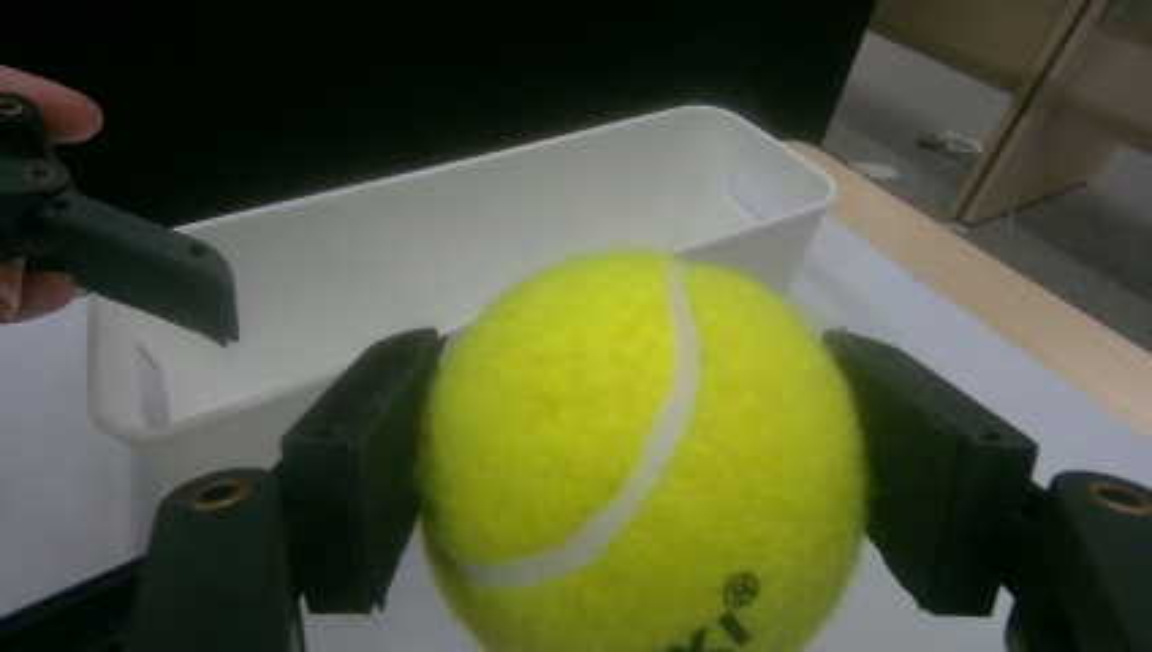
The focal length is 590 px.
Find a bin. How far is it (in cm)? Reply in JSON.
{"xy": [449, 245], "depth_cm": 27.3}
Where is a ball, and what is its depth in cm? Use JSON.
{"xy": [639, 449], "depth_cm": 6.7}
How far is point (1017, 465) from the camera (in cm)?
6.6
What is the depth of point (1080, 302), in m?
1.35
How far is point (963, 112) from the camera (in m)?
2.00
